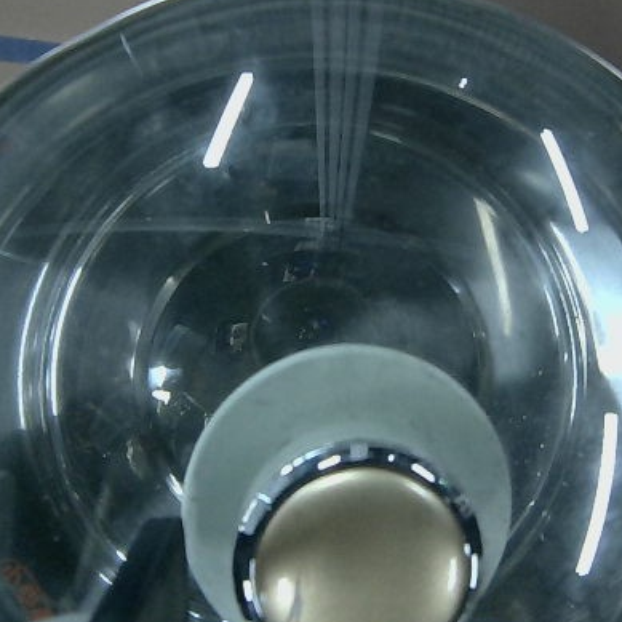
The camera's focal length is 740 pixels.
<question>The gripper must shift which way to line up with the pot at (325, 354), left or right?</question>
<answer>left</answer>
